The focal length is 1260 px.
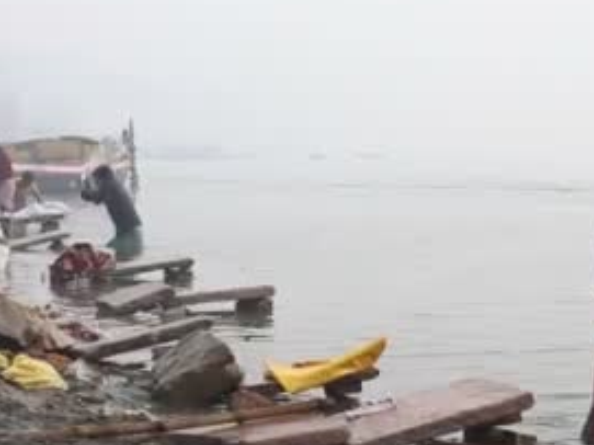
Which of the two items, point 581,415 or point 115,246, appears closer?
point 581,415

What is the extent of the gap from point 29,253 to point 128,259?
1.62 m

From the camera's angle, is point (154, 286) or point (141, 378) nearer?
point (141, 378)

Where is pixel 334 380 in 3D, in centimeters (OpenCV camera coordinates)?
(23, 99, 792)

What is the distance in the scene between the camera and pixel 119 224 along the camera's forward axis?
23082 mm

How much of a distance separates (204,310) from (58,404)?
690 cm

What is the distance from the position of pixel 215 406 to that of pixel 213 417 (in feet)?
5.63

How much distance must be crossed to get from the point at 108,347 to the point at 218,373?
5.95ft

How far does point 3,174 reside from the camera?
26204mm

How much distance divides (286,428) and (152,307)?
7.61 m

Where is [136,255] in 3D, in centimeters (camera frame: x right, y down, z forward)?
(-282, 58, 2229)

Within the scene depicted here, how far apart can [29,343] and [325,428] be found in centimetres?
387

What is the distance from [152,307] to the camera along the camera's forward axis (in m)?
13.8

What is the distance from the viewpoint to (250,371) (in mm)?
10531

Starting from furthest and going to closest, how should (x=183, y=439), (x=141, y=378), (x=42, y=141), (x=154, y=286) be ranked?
(x=42, y=141)
(x=154, y=286)
(x=141, y=378)
(x=183, y=439)

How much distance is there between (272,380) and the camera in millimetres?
8151

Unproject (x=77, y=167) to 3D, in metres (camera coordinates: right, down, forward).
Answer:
(-7.61, -1.90, 43.80)

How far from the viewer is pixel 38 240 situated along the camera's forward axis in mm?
21221

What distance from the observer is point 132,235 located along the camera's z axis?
2372 cm

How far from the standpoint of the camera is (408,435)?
6.52 metres

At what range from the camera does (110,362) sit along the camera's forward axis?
9.92 m

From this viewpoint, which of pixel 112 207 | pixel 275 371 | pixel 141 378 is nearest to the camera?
pixel 275 371

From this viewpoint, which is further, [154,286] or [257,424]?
[154,286]
